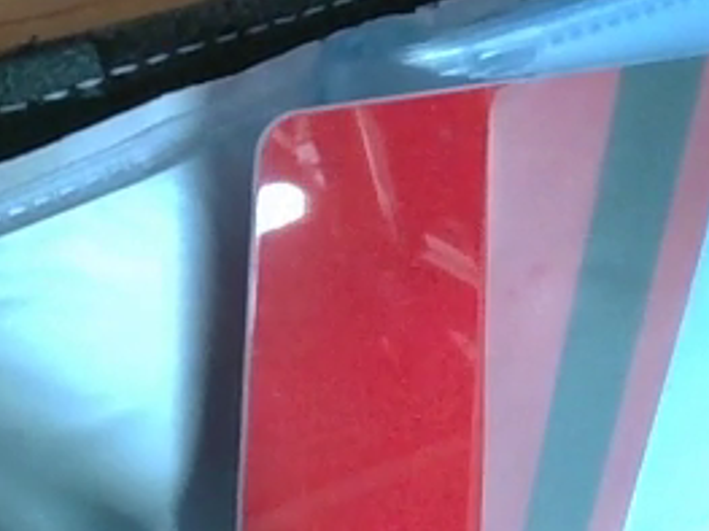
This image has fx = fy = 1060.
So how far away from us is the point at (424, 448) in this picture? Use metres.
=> 0.101 m or so.
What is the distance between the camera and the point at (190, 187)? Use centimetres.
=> It's 8.2 cm away.
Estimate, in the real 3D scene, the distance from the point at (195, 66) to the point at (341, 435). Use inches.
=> Close to 1.4 in.
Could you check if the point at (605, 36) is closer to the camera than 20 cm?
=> yes
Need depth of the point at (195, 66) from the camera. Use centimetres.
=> Close to 8.1 cm.
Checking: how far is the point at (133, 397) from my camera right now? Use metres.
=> I'd say 0.086 m.
